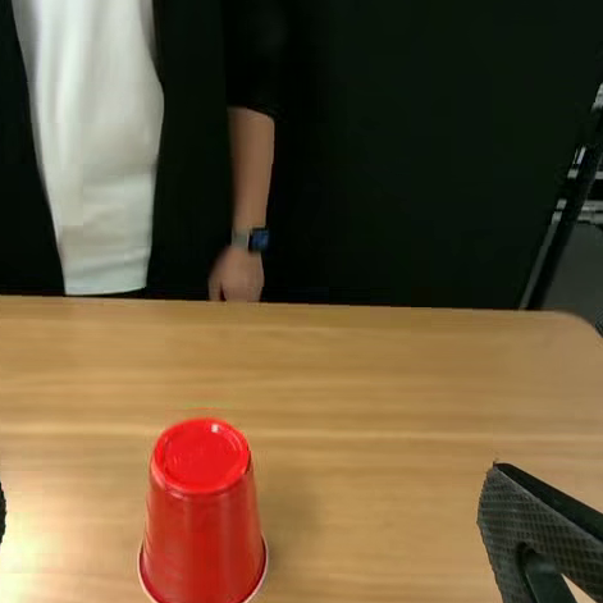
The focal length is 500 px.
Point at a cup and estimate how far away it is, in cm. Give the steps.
Location: (202, 556)
Opposite edges: (147, 516), (257, 516)
Apparent span = 257 - 147 = 110 px
True span ≈ 7.1 cm
Distance = focal length · true span / apparent span = 500 · 7.1 / 110 = 32.3 cm
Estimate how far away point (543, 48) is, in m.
0.723
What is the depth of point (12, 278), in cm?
70.5
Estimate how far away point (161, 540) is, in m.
0.311
